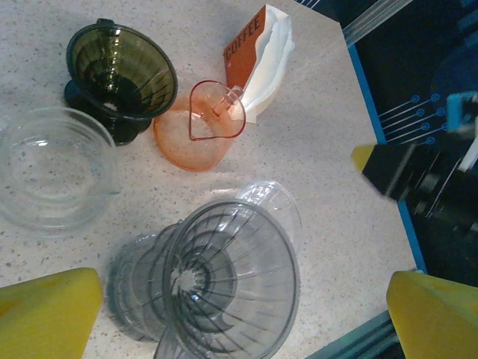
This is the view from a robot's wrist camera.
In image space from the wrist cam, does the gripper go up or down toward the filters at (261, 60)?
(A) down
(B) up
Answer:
(B) up
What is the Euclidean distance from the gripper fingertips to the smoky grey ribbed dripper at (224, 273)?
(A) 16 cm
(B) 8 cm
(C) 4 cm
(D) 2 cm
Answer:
(A) 16 cm
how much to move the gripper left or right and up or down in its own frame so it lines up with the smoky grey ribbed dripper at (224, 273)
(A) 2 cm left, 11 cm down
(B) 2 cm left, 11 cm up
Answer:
(A) 2 cm left, 11 cm down
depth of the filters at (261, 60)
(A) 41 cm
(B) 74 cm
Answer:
(A) 41 cm
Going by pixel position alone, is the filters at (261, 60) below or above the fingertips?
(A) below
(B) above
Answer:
(B) above
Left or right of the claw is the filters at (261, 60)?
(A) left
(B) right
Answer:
(B) right
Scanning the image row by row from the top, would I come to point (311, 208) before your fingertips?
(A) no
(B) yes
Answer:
(B) yes
